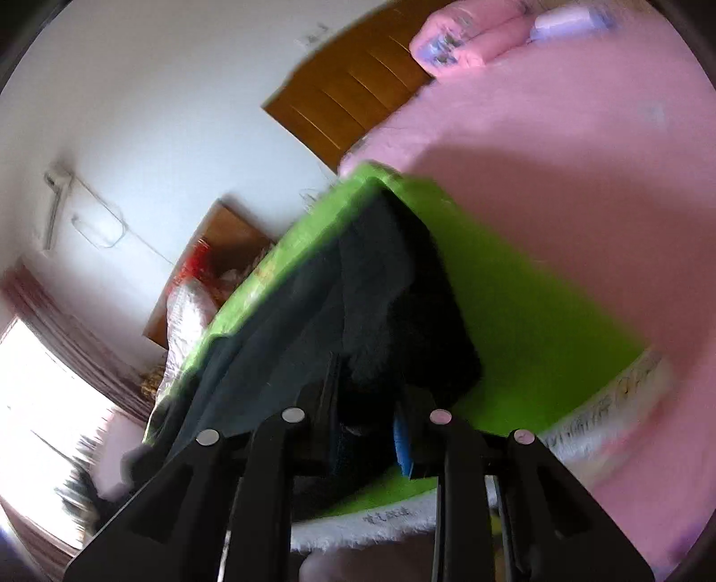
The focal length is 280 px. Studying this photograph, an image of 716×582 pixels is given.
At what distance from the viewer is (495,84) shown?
55.5 centimetres

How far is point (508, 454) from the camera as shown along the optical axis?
6.1cm

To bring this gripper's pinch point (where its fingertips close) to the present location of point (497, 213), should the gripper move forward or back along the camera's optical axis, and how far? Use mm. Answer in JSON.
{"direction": "forward", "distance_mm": 169}

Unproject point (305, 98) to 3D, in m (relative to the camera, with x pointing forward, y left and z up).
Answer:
(1.208, 0.295, 1.085)

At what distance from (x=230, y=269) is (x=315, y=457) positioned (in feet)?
6.320

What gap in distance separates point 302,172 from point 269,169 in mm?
211

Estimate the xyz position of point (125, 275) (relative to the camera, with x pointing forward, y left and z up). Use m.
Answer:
(1.657, 1.920, 0.181)

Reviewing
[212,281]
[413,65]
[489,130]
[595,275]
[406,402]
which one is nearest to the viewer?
[406,402]

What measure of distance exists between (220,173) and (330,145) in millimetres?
718

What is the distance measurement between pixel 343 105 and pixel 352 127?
0.458 ft

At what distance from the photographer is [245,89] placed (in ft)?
3.932

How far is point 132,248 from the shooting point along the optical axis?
1.566m

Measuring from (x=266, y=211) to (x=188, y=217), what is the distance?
0.568 m

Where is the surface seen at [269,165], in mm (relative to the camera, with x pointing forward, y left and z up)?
(1489, 547, 803)

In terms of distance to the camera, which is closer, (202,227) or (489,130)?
(489,130)

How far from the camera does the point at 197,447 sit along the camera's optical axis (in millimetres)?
61

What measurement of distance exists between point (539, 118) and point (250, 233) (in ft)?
5.547

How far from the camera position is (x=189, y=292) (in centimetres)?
144.7

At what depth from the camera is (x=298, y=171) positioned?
1537 millimetres

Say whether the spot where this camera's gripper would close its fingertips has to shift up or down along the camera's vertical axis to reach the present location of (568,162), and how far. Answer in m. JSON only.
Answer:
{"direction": "up", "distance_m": 0.203}

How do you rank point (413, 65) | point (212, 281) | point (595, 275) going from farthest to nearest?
point (212, 281)
point (413, 65)
point (595, 275)

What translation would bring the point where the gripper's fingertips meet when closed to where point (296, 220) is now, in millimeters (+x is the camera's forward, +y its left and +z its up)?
(1572, 408, 532)

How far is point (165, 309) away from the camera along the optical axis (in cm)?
187.5

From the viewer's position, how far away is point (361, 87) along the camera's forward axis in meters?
1.176

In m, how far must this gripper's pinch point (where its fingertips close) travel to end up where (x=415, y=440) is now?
0.060

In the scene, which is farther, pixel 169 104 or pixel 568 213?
pixel 169 104

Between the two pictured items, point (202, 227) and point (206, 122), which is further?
point (202, 227)
